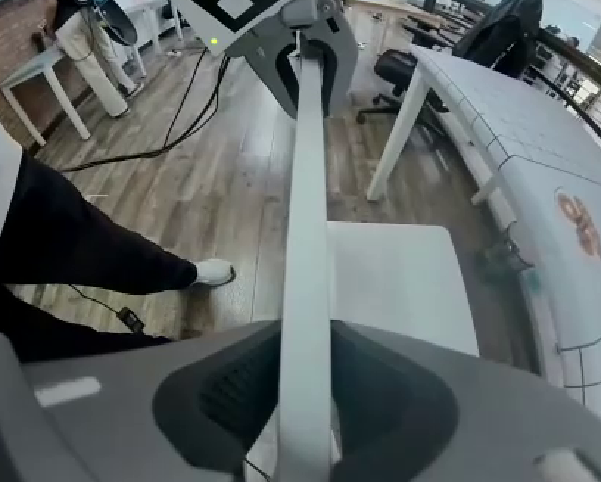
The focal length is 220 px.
Does the gap between the lens and the backrest @ (308, 258) exceed 0.08 meters?
(1) Yes
(2) No
(1)
Distance of the surface at (366, 164) from camera < 0.84 meters?
(1) No
(2) Yes
(1)
Checking: how far is the surface at (374, 105) from my camera right now?
(1) 1.62 meters
(2) 1.09 meters
(1)
Ranking the surface at (398, 212) and the surface at (349, 148) by distance from the camera, which comes out farther?
(1) the surface at (398, 212)
(2) the surface at (349, 148)
(2)
At what distance from the camera does the surface at (343, 121) appear?
(1) 0.50 meters
(2) 1.49 meters
(3) 0.29 meters
(4) 0.86 meters
(2)
Which would the camera see as farther away: the surface at (184, 210) or the surface at (460, 96)?
(1) the surface at (460, 96)
(2) the surface at (184, 210)
(2)
